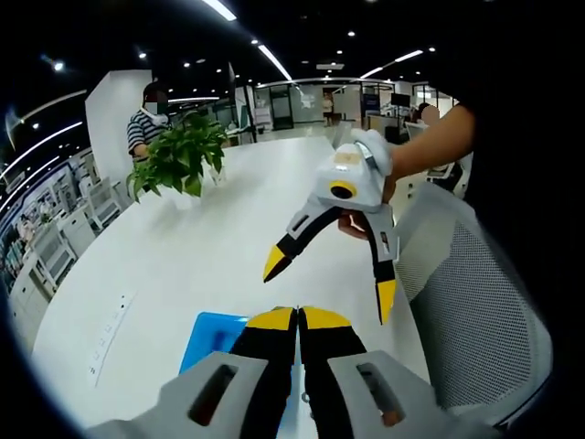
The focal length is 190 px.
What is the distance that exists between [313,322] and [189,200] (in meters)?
0.70

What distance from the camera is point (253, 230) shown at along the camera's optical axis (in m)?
0.49

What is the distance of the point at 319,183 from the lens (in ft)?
0.63

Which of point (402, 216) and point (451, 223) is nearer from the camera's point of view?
point (451, 223)

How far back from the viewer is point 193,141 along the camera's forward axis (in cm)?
50.8

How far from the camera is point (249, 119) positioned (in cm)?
174.0

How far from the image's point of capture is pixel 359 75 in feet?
15.38

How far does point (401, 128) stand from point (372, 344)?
5.37 m

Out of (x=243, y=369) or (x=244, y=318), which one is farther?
(x=244, y=318)

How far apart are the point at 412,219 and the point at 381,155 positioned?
0.805 ft

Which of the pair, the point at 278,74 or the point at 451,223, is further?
the point at 278,74

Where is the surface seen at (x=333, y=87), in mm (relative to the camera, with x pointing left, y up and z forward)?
(-1194, 4381, 5179)

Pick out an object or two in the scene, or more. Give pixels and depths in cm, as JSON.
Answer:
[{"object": "person", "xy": [147, 127], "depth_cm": 100.2}]

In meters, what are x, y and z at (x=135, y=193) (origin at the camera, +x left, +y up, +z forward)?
(0.504, 0.086, 0.446)

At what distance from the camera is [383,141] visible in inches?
6.52

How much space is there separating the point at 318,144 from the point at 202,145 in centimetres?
93.1

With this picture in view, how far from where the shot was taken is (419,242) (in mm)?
333

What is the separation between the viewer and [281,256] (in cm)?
23.8
